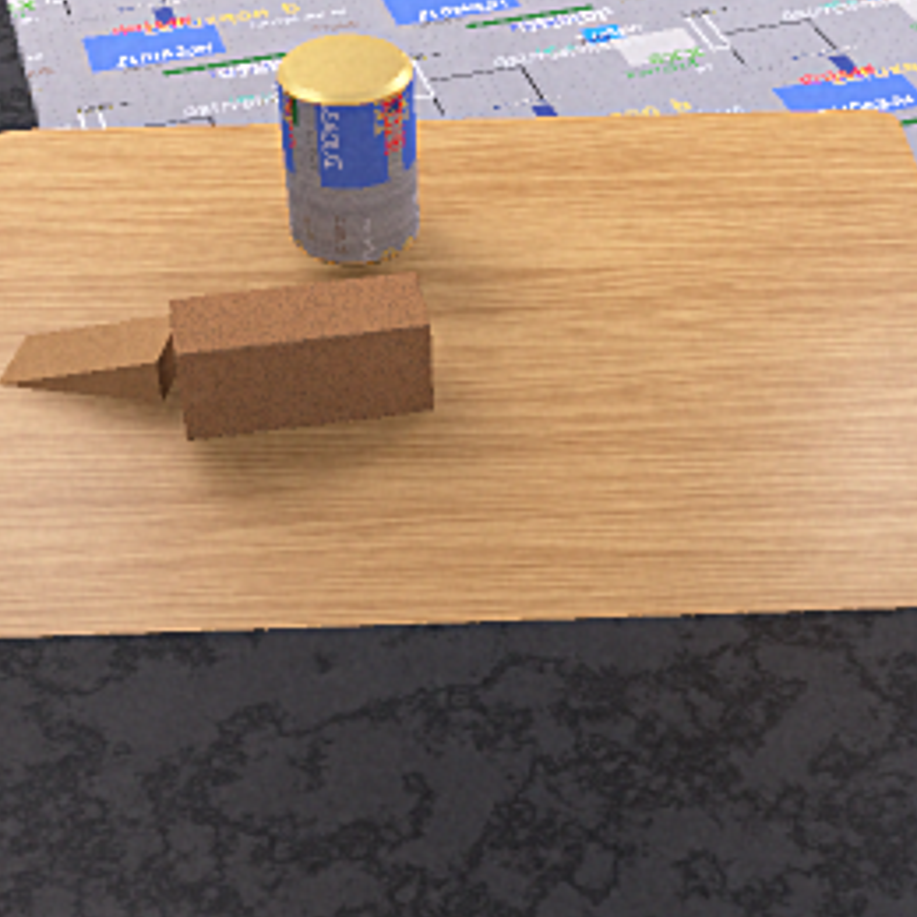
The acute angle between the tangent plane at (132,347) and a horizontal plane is 16 deg.
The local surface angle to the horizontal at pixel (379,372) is 90 deg.
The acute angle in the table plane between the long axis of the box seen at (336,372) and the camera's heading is 81 deg.
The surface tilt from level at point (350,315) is 1 deg.
